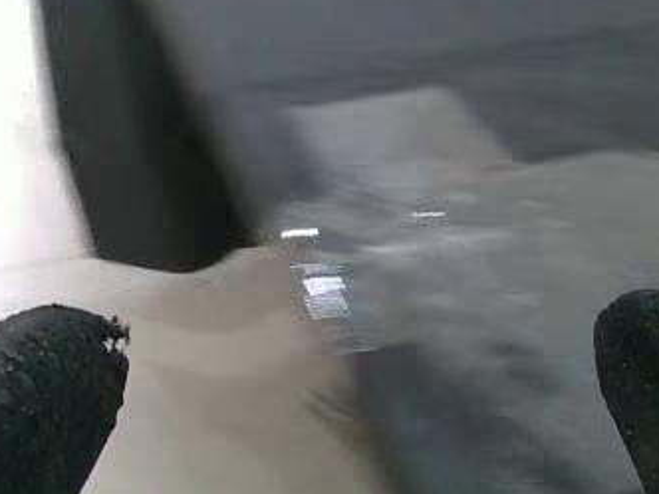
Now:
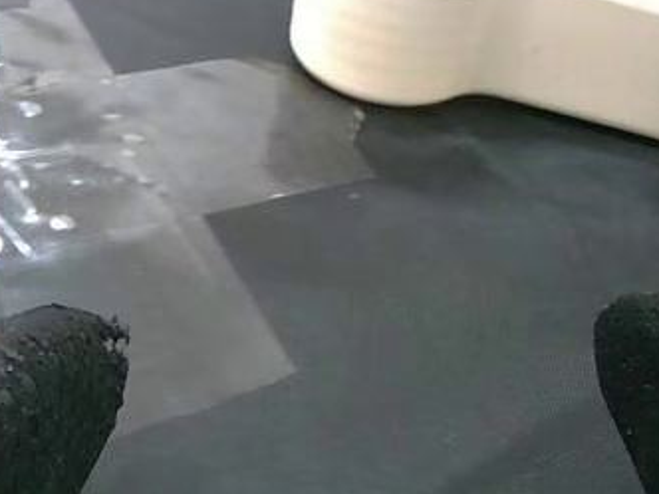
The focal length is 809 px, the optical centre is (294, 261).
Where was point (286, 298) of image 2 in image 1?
out of view
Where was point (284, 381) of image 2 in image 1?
out of view
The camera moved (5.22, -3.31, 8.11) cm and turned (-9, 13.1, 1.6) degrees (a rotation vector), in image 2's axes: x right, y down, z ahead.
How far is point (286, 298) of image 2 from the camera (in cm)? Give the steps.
Same point in image 1: out of view, so can't triangulate
Depth ≈ 18.5 cm
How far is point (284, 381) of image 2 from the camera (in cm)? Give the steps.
Same point in image 1: out of view, so can't triangulate
Depth ≈ 16.9 cm
